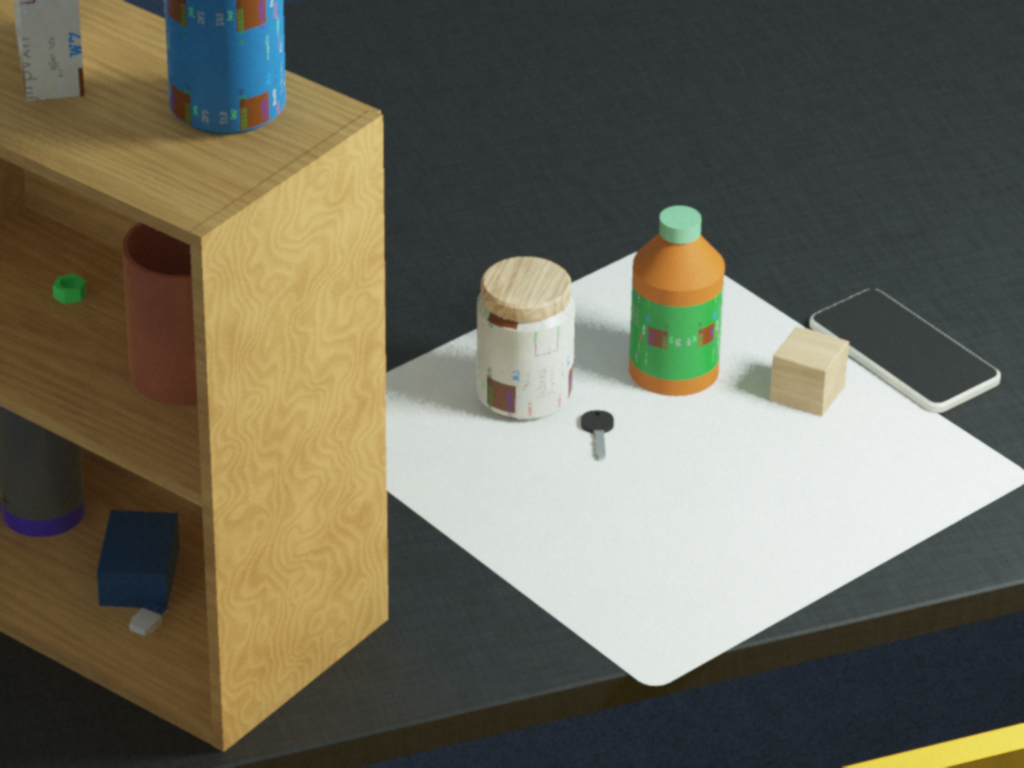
Q1. Does the camera see pixel [291, 64] at a greater distance than the nut at pixel [69, 289]?
A1. yes

Q2. From this vantage point, how far off is the bottle at pixel [676, 308]? Measure in feet.
A2. about 9.6 feet

Q3. Under 20 feet from the camera, the block at pixel [138, 559]?
A3. yes

Q4. How far off is pixel [709, 221] from whoever took this picture? Measure in feet.
A4. about 10.4 feet

Q5. Find the distance between pixel [188, 122] and the camera. Measure in feet.
A5. about 8.2 feet

Q6. Report the depth value at pixel [838, 728]. Measure in feet.
A6. about 12.3 feet

Q7. Give the depth of pixel [266, 316] relative to the camera. Measure in feet.
A7. about 8.2 feet

Q8. The bottle at pixel [676, 308] from the nut at pixel [69, 289], distance? Measure in feet.
A8. about 1.6 feet

